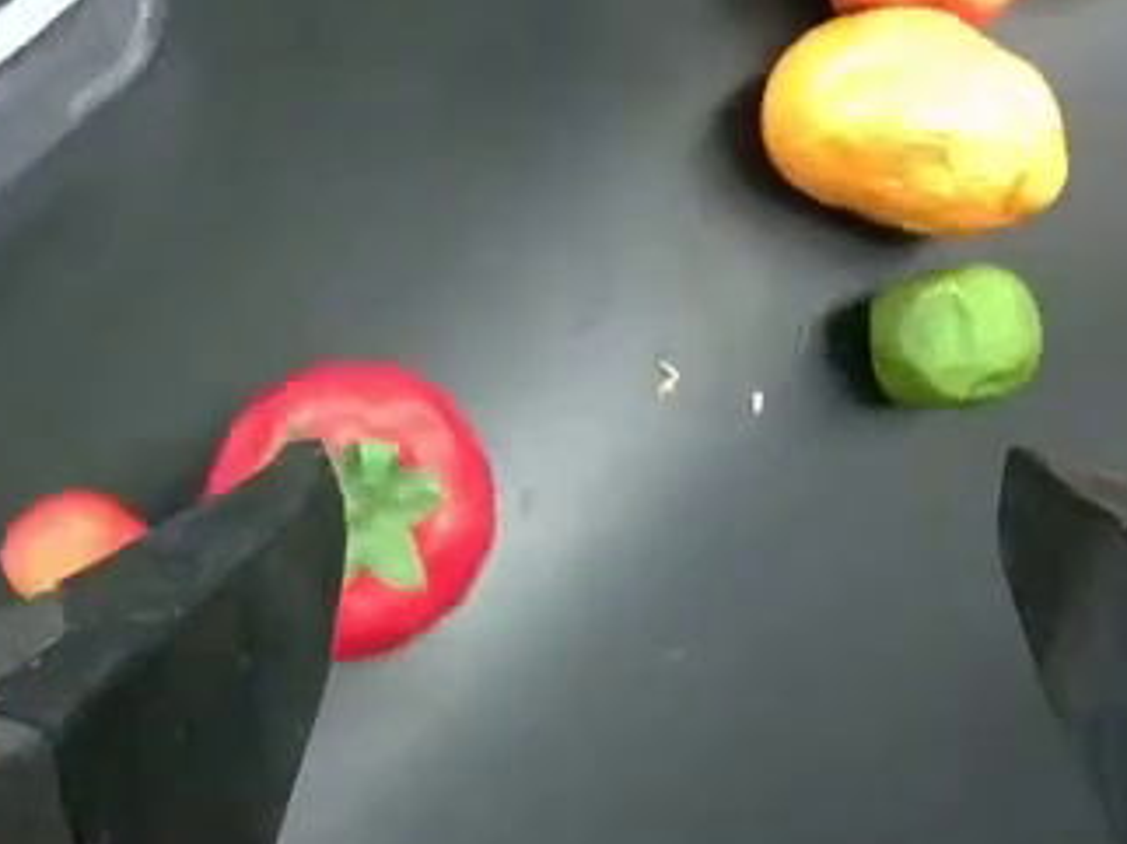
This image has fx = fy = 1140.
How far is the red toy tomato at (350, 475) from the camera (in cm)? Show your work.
Actual size ≈ 6.3 cm
Endpoints: (277, 386), (455, 603)
Size in pixels = sqrt((455 - 277)^2 + (603 - 386)^2) = 281 px
Distance = focal length * actual size / size in pixels = 1140 * 6.3 / 281 = 25.6 cm
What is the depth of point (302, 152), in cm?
31.9
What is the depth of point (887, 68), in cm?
32.7
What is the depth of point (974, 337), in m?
0.328
